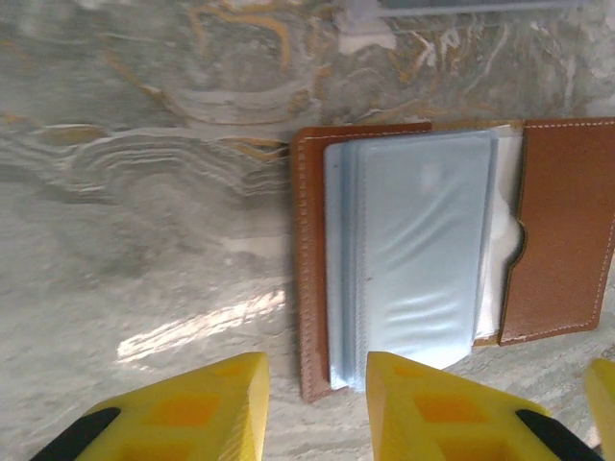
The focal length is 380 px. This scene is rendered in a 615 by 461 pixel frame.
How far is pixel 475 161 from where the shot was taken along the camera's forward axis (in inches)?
5.38

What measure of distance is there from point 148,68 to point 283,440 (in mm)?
147

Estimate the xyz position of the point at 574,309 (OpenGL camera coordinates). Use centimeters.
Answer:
(13.2, -4.0, -18.9)

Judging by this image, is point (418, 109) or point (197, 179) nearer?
point (197, 179)

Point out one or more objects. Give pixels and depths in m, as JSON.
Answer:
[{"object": "brown leather bifold card holder", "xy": [561, 230], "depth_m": 0.169}]

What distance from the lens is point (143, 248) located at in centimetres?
11.5

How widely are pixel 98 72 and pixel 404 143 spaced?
0.091 metres

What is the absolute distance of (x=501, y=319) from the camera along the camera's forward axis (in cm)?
17.8

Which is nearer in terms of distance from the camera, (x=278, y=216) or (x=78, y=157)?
(x=78, y=157)

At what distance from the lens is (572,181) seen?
16.3 cm

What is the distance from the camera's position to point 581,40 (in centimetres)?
16.2

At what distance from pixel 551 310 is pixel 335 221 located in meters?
0.131

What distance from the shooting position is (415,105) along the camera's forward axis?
0.454 ft

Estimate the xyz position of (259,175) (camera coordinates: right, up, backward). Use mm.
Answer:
(-17, 18, -123)

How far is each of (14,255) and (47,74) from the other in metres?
0.049

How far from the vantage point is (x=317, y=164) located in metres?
0.121

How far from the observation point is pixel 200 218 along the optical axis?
0.390 ft

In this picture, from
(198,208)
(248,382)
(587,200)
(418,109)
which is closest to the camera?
(248,382)
